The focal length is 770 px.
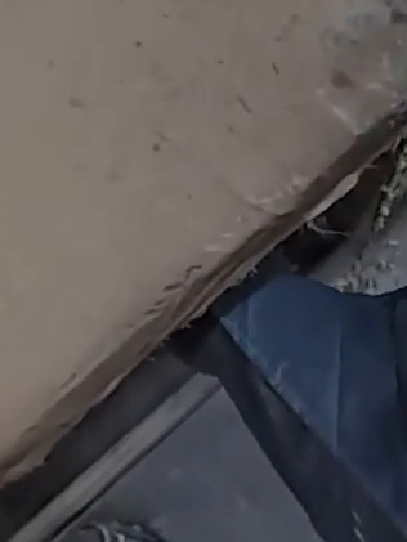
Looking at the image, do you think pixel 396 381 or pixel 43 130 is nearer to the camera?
pixel 43 130

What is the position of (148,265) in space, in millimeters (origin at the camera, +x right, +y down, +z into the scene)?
(-31, -4, 466)

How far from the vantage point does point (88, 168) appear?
0.49m

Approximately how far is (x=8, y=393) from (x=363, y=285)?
747 mm

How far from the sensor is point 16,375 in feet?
1.52

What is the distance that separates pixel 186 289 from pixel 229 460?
698 millimetres

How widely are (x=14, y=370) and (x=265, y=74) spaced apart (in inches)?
9.14

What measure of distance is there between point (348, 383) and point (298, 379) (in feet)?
0.14

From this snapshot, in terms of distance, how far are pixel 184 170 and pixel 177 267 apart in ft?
0.20

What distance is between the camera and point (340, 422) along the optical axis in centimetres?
60.8

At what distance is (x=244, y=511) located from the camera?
111.4 cm

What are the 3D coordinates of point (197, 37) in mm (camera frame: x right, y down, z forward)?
(-4, -151, 491)

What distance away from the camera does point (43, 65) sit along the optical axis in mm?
501

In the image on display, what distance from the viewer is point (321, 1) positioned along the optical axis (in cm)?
48.9

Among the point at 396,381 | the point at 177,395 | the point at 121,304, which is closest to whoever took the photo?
the point at 121,304

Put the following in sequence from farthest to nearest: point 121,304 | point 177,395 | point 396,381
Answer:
point 177,395, point 396,381, point 121,304

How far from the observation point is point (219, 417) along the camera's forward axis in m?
1.11

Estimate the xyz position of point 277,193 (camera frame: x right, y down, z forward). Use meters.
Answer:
(0.045, -0.047, 0.470)

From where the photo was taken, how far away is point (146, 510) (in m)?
1.09

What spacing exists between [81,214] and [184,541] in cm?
72.5

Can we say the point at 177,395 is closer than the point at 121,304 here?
No

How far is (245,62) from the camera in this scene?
1.594 ft
